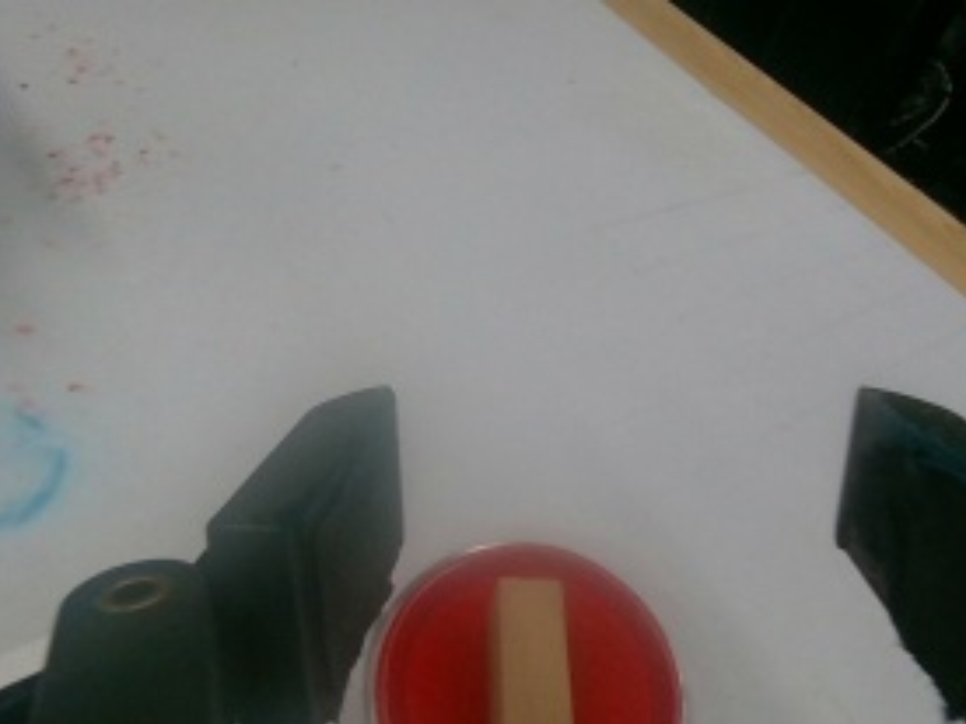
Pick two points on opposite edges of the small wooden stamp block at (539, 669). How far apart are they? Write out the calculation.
True span ≈ 1.7 cm
Edges: (491, 669), (568, 669)
Span in the image = 568 - 491 = 77 px
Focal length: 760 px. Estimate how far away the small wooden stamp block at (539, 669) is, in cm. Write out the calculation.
Distance = focal length × true span / span in the image = 760 × 1.7 / 77 = 16.8 cm
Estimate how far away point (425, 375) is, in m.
0.260
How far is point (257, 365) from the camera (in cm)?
24.7
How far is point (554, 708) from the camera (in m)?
0.158
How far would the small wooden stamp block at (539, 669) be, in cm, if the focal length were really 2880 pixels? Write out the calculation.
Distance = focal length × true span / span in the image = 2880 × 1.7 / 77 = 63.6 cm
